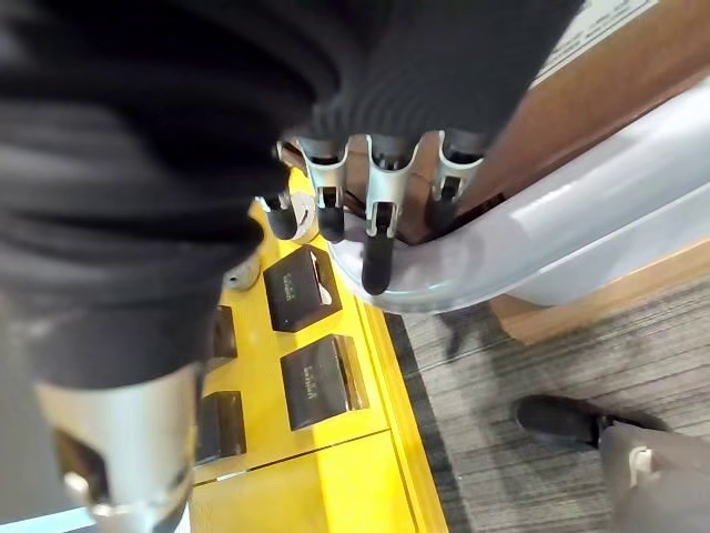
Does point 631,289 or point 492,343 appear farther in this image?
point 492,343

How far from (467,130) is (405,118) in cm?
1.8

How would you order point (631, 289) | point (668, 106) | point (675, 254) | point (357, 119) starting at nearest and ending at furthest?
1. point (357, 119)
2. point (668, 106)
3. point (675, 254)
4. point (631, 289)

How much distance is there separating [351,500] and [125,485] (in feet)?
1.604

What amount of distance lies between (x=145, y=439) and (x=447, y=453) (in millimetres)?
675

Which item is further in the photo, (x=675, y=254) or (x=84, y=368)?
(x=675, y=254)

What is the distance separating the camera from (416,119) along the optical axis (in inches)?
3.11

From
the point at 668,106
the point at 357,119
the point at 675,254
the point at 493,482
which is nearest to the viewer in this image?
the point at 357,119

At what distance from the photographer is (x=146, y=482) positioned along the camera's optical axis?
7.9cm

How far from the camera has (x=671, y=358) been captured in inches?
19.16

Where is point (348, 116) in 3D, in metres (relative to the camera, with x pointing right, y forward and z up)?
(0.002, 0.075, 0.036)

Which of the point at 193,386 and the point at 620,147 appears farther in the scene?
the point at 620,147

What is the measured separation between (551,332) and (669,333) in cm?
14.7

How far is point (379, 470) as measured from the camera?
0.468m

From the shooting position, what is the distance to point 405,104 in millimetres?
74

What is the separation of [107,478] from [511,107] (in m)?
0.117

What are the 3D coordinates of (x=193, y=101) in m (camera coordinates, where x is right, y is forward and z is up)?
(-0.018, 0.044, 0.023)

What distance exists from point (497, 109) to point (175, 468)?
0.357ft

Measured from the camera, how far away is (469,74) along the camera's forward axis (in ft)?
0.227

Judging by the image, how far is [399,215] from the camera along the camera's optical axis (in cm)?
14.3

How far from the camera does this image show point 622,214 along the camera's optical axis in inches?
4.41

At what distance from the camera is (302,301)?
1.687ft

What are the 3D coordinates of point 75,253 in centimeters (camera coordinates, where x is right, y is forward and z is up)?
(-3.3, 4.4, 0.4)
